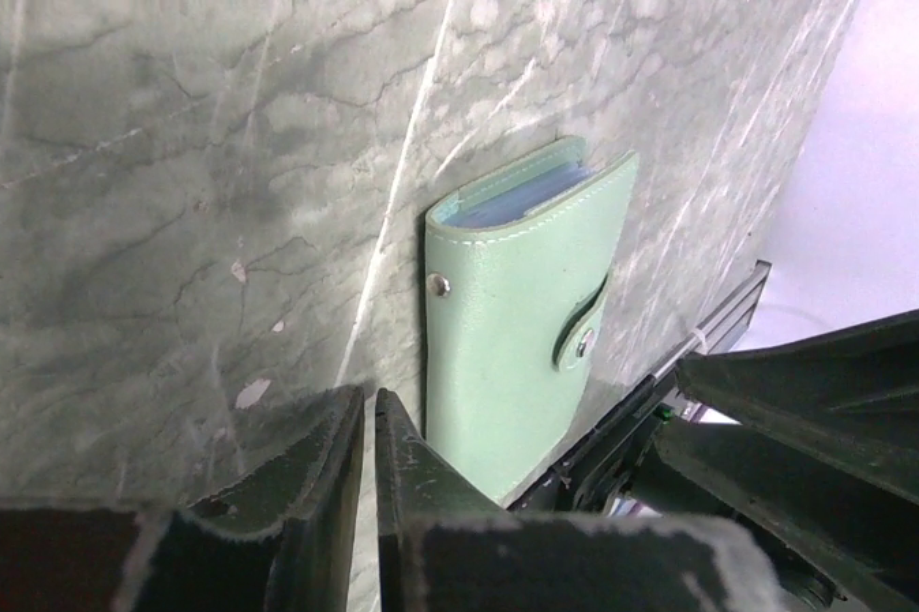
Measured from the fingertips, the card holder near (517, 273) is 4.9 cm away.
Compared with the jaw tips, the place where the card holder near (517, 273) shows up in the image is higher.
